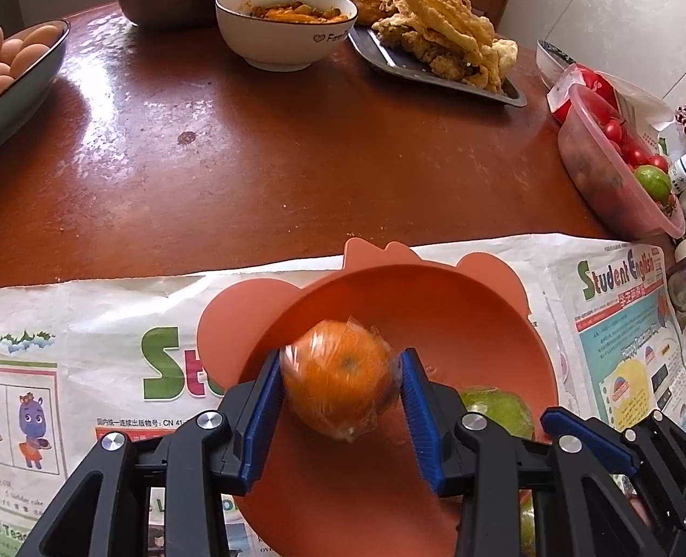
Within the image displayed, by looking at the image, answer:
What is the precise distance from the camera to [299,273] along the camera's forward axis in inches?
6.31

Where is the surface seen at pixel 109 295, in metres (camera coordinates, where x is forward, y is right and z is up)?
(0.127, -0.108, -0.008)

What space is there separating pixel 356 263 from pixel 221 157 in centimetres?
11.1

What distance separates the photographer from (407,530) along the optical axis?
0.113 m

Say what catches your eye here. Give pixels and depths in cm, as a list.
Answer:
- orange bowl (449,302): 15.6 cm
- white bowl (287,26): 17.4 cm
- round wooden table (233,178): 17.8 cm

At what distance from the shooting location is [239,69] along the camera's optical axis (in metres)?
0.225

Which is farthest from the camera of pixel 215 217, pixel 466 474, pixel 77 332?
pixel 215 217

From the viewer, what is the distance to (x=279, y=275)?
0.517ft

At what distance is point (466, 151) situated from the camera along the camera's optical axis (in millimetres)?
244

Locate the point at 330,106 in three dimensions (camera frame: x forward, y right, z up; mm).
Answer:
(226, -9, 129)

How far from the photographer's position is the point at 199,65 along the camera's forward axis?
8.55 inches

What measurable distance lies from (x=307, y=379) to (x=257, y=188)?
12.0 cm

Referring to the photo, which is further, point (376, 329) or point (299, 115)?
point (299, 115)

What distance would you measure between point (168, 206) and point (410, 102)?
8.38 inches

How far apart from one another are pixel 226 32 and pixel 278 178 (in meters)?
0.135

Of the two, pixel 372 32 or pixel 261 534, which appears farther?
pixel 372 32

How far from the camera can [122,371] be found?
11.7 cm

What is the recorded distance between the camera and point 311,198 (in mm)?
185
